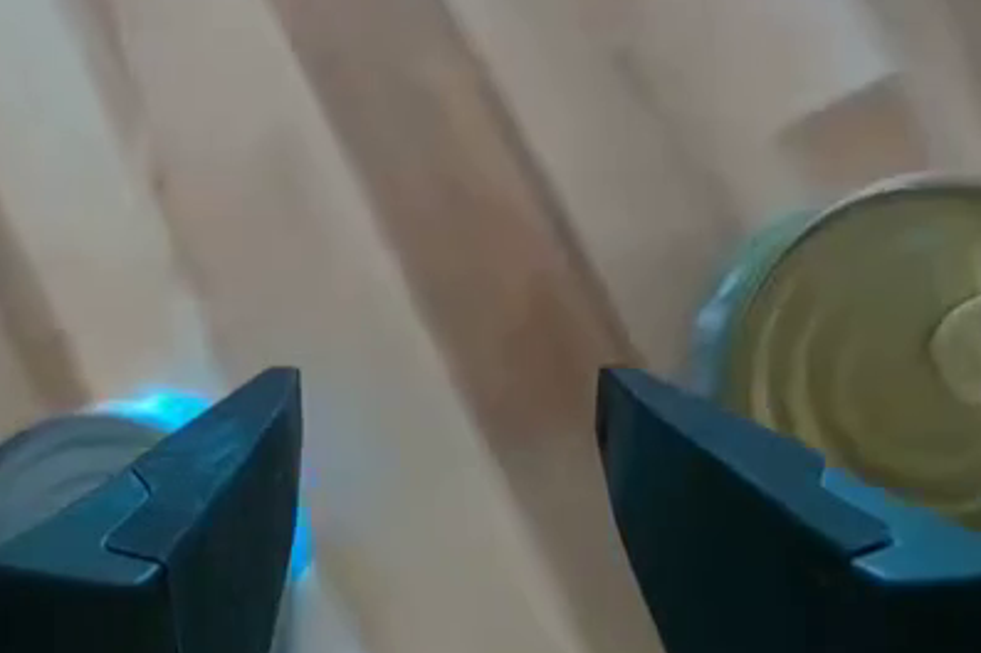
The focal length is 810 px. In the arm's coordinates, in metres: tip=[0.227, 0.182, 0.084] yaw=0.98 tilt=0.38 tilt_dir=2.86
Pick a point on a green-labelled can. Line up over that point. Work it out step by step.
Green-labelled can: at (922, 332)
Going straight down, the gripper lands at: (473, 334)
Gap right in the image ≈ 0.094 m
Gap up in the image ≈ 0.004 m
Image right, in the arm's axes = (cos(yaw), sin(yaw)) = (cos(0.98), sin(0.98)) = (0.557, 0.830)
Image up, in the arm's axes = (-sin(yaw), cos(yaw)) = (-0.830, 0.557)
Move = gap right × image right + gap up × image up = 0.094 × (0.557, 0.830) + 0.004 × (-0.830, 0.557) = (0.049, 0.080) m
Target = tip + move = (0.227, 0.182) + (0.049, 0.080) = (0.276, 0.262) m
Distance to move = √(0.049² + 0.080²) = 0.094 m
Lined up to begin with (within 0.02 m)? 0.094 ≥ 0.02, so no
